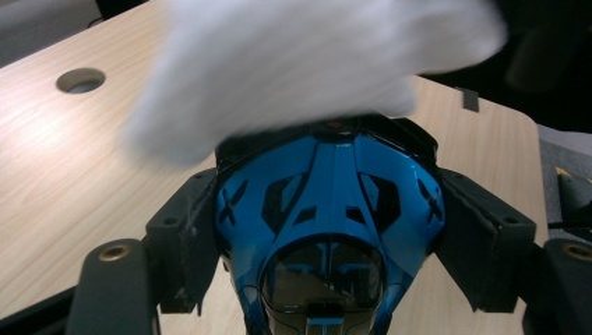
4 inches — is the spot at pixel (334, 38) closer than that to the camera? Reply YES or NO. YES
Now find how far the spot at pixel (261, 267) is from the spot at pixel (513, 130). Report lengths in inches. 16.6 inches
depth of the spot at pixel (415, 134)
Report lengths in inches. 3.2 inches
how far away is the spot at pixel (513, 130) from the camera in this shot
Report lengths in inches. 15.0 inches
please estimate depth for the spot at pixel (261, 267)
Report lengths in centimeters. 7.8 centimeters
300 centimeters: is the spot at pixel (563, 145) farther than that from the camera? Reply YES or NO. NO
